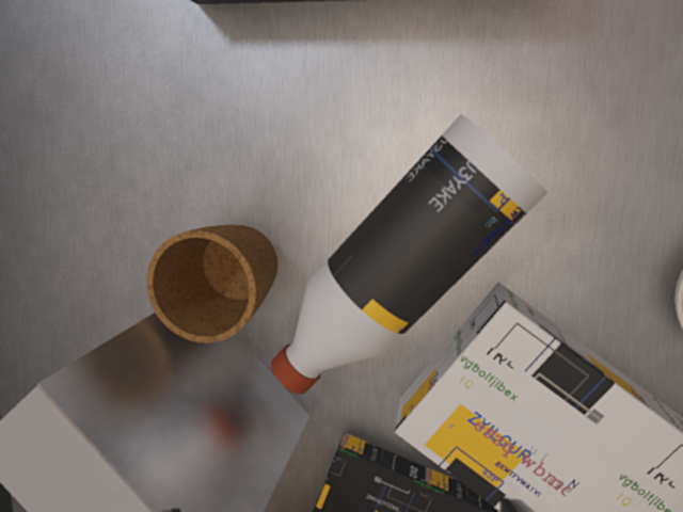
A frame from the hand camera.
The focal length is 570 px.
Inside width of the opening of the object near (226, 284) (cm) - 5.9 centimetres
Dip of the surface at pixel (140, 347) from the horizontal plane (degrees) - 90°
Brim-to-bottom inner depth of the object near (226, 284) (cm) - 5.9 centimetres
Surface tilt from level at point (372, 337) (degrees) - 32°
